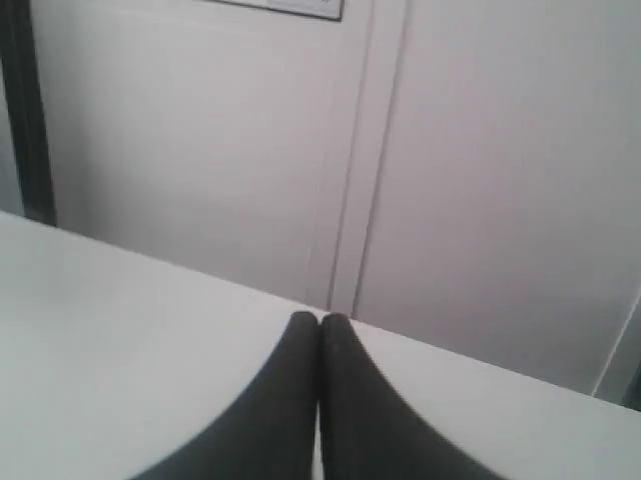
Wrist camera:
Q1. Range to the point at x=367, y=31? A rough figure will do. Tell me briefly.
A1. 0.95 m or so.

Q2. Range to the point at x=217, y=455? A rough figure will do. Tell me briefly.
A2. 0.06 m or so.

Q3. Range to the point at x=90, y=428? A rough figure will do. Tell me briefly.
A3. 0.49 m or so.

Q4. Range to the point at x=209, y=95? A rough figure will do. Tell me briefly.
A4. 1.13 m or so.

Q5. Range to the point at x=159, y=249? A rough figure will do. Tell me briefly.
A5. 1.37 m or so.

